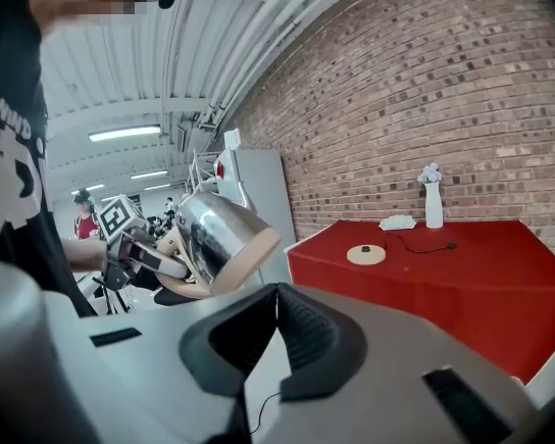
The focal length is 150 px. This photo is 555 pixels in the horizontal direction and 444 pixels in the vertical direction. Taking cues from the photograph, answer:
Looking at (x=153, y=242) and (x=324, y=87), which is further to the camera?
(x=324, y=87)

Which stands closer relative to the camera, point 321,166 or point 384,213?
point 384,213

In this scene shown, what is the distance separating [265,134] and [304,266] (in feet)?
5.269

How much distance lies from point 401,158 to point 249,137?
1.905 meters

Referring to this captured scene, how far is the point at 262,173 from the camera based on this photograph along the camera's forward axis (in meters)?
1.386

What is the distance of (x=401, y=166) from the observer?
751 millimetres

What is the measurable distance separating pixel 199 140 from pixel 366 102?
134.17 inches

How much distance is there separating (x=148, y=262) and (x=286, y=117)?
1.638 meters

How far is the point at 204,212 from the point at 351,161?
1.096 meters

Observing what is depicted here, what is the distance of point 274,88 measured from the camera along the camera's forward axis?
133.9 cm

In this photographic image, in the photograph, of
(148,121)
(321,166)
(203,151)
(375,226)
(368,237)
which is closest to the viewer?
(368,237)

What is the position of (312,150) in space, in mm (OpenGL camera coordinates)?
(311, 622, -1241)

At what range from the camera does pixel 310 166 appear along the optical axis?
1.312 metres

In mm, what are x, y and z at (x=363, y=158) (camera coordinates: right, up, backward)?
(597, 427, -926)

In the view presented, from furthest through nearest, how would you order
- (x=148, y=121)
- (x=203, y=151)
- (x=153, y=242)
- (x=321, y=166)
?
(x=203, y=151) > (x=148, y=121) > (x=321, y=166) > (x=153, y=242)

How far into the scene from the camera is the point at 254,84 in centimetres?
157.5

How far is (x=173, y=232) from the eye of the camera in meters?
0.255

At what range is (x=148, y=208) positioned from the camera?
3688mm

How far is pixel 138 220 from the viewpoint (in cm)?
21.7

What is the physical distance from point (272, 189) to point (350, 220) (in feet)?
2.498

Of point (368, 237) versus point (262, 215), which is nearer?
point (368, 237)

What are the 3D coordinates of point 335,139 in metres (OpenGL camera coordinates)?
(0.447, 0.629, -1.042)

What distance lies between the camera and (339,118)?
37.65 inches
